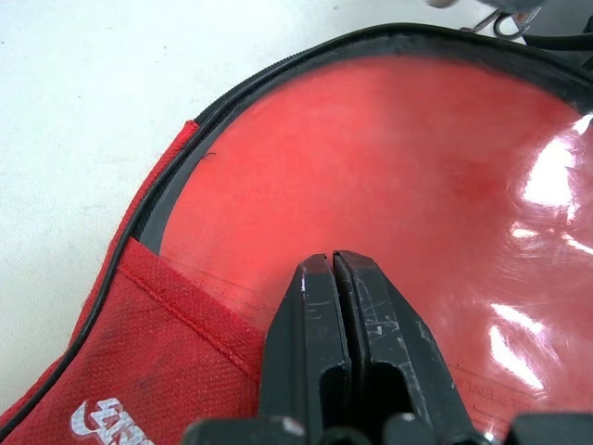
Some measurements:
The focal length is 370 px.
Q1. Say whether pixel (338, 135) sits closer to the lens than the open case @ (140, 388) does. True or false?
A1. false

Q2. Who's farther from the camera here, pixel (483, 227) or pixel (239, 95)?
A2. pixel (239, 95)

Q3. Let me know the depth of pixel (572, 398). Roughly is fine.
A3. about 3 in

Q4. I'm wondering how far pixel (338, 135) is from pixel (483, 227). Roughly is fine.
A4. about 2 in

